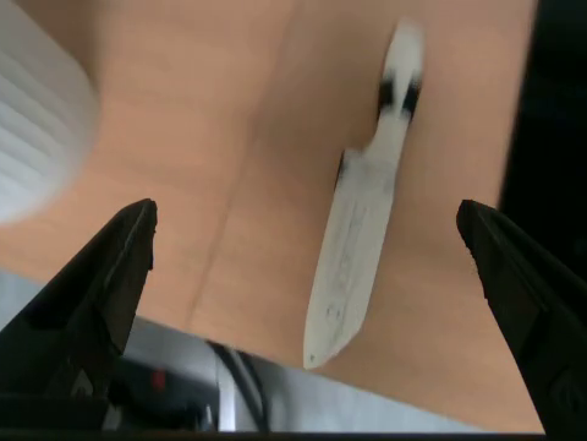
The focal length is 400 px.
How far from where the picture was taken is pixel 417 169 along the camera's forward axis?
0.318 metres

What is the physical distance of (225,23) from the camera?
1.170 feet

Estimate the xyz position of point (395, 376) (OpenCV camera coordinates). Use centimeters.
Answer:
(7.3, 11.2, 28.8)

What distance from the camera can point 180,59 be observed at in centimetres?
35.0

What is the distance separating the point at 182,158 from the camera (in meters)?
0.328

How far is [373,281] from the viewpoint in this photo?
0.288 meters

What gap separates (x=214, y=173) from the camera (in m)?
0.324

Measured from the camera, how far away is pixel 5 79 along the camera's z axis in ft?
0.778

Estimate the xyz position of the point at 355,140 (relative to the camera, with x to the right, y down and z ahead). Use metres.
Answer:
(0.050, -0.065, 0.325)

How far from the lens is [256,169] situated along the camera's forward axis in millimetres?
323

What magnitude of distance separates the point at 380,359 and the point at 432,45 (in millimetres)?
260

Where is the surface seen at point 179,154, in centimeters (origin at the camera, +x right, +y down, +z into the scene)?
(-9.5, -5.4, 32.9)

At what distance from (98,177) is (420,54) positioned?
11.14 inches

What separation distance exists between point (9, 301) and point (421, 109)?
132.5cm

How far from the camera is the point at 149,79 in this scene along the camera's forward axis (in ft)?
1.136

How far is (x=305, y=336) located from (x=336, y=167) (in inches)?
5.23

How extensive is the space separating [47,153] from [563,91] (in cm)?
40.4

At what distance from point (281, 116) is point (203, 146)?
0.228 feet
